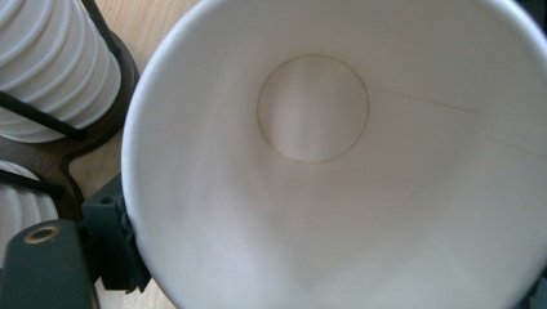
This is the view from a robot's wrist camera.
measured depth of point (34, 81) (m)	0.13
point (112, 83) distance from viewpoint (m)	0.18
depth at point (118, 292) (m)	0.17
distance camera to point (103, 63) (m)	0.17
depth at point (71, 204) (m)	0.17
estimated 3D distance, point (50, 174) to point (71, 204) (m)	0.02
